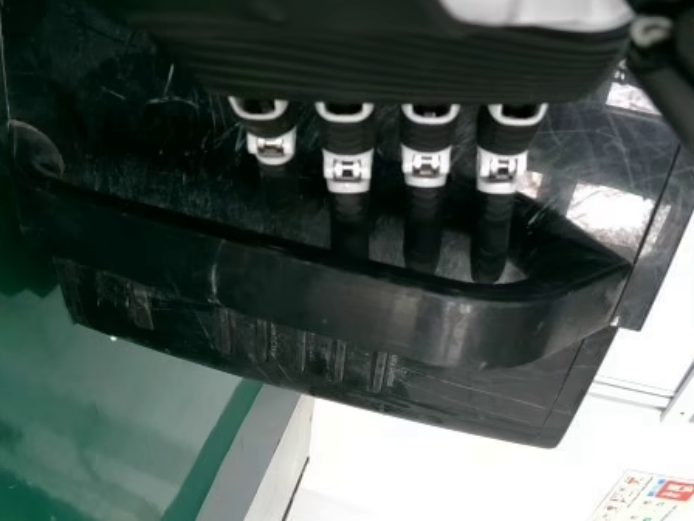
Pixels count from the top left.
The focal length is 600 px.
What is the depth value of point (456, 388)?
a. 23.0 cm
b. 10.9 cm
a.
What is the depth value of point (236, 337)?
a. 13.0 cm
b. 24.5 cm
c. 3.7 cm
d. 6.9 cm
b.
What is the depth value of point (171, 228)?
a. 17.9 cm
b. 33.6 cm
a.
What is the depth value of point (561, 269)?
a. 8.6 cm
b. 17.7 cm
b.
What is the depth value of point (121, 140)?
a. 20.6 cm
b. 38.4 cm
a.
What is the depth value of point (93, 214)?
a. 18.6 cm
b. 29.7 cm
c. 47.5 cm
a.
